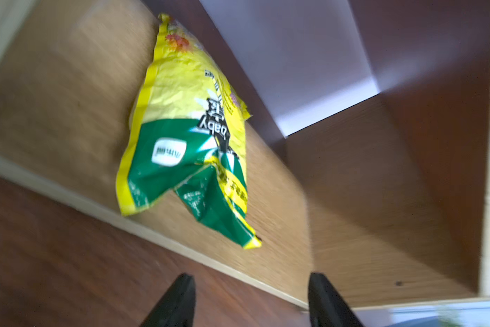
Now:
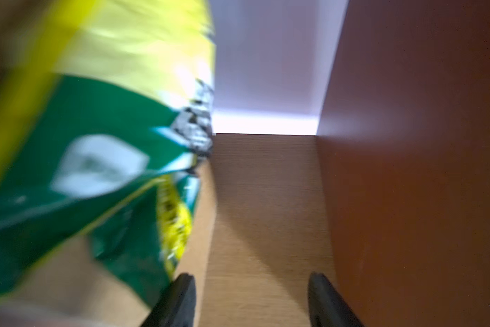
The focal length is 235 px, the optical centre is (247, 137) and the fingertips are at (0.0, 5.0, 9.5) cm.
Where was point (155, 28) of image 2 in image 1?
[177, 86]
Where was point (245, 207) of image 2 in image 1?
[330, 185]
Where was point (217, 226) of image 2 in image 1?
[310, 210]
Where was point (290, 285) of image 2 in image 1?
[392, 238]
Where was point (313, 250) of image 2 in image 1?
[408, 201]
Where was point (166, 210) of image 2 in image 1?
[221, 177]
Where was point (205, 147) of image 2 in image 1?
[222, 131]
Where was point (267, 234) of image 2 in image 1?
[356, 201]
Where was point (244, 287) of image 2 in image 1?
[349, 252]
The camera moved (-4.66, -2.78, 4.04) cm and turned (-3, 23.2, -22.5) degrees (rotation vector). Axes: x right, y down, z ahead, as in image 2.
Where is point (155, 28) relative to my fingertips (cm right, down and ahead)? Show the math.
Same point in image 1: (177, 86)
Lens distortion: small
With the camera's turn undone = (177, 86) rotated by (3, -23.2, 22.5) degrees = (89, 10)
Disparity in x = 89 - 155 = -66 px
Pixels from centre = 89 - 247 = -158 px
Depth = (focal length × move right - pixels from centre × move ahead) / disparity = (235 × (-4.66) - (-158) × 4.04) / (-66) = (-1095.1 - (-638.32)) / (-66) = -456.78 / (-66) = 6.9 cm
Right of the camera ≈ -2.8 cm
Down from the camera ≈ -3.1 cm
Offset = (right, down, depth) - fingertips = (-2.8, -3.1, 6.9) - (0.0, 5.0, 9.5) = (-2.8, -8.1, -2.6) cm
Between the fingers? no
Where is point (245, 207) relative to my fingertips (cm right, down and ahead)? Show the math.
Same point in image 1: (330, 185)
Lens distortion: small
With the camera's turn undone = (330, 185) rotated by (3, -23.2, 22.5) degrees = (213, 179)
Disparity in x = 213 - 245 = -32 px
Pixels from centre = 213 - 247 = -34 px
Depth = (focal length × move right - pixels from centre × move ahead) / disparity = (235 × (-4.66) - (-34) × 4.04) / (-32) = (-1095.1 - (-137.36)) / (-32) = -957.74 / (-32) = 29.9 cm
Right of the camera ≈ -0.3 cm
Down from the camera ≈ 8.3 cm
Offset = (right, down, depth) - fingertips = (-0.3, 8.3, 29.9) - (0.0, 5.0, 9.5) = (-0.3, 3.3, 20.4) cm
Between the fingers? no
